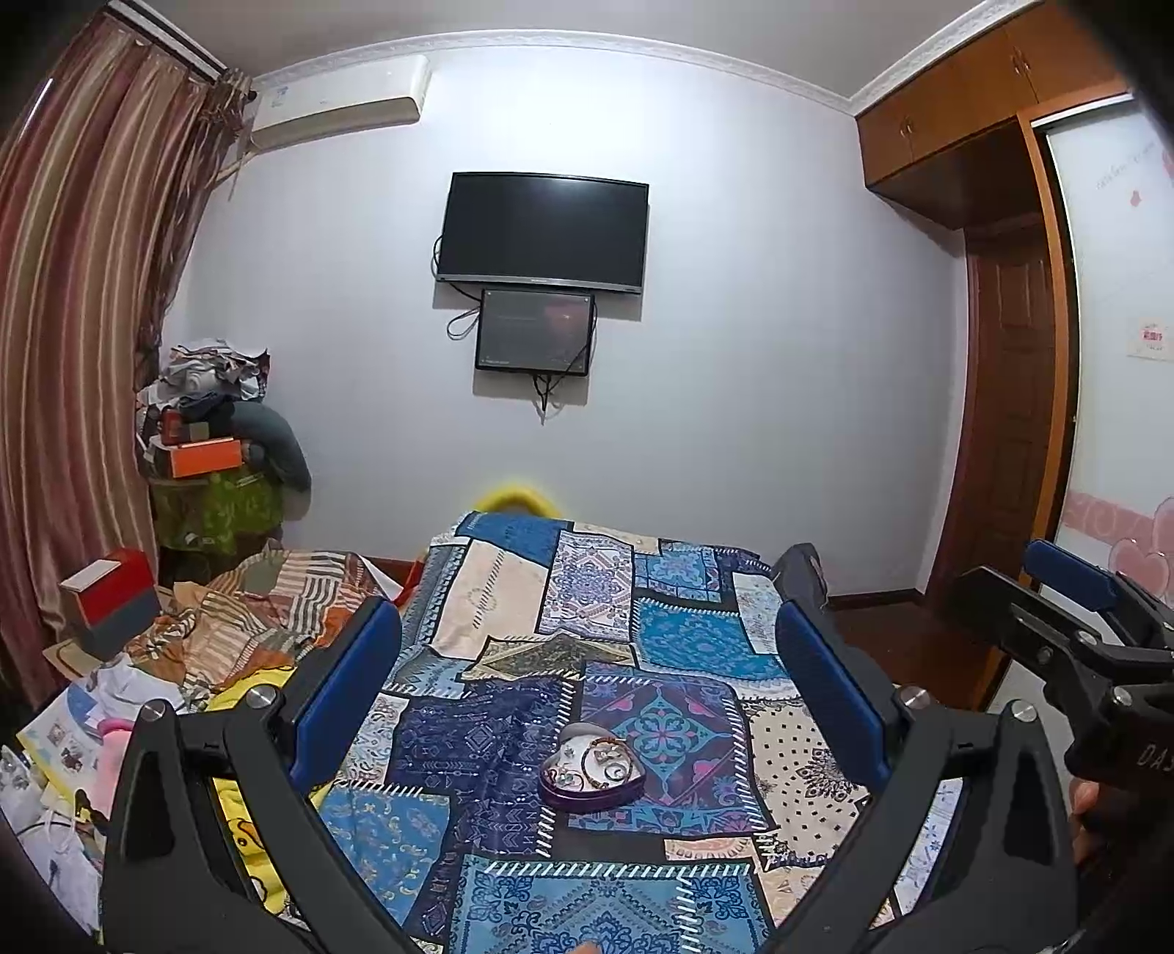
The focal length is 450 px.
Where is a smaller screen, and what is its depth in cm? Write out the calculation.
Location: (535, 332)
Opposite edges: (478, 328), (590, 336)
Span in pixels = √((590 - 478)² + (336 - 328)²) = 112 px
Physical span ≈ 38.3 cm
Depth = focal length × physical span / span in pixels = 450 × 38.3 / 112 = 153.9 cm
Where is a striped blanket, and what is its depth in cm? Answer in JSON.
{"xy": [279, 601], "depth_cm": 86.2}
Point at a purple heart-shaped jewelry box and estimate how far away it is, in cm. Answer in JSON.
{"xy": [591, 767], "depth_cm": 36.3}
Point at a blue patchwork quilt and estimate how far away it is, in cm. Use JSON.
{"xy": [513, 734], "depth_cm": 40.7}
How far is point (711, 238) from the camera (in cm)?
151.2
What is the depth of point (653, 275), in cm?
153.1
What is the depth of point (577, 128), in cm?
138.2
